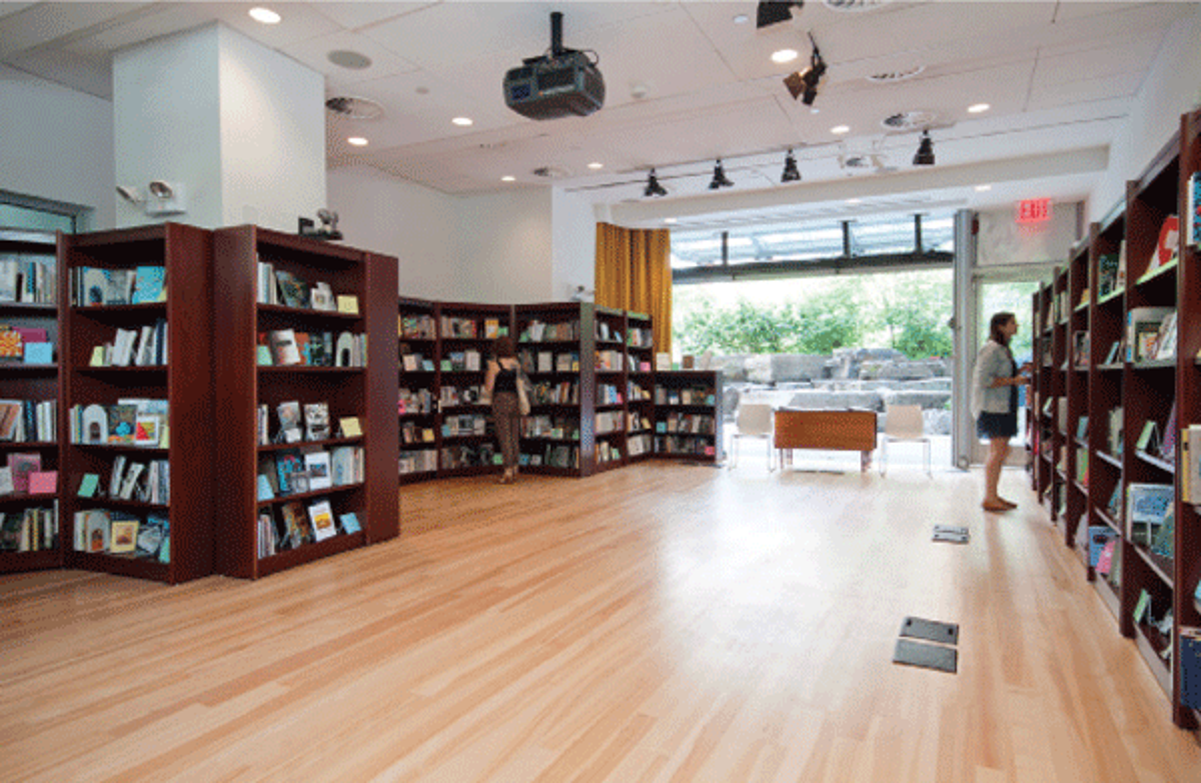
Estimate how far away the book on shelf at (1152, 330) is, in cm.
298.2
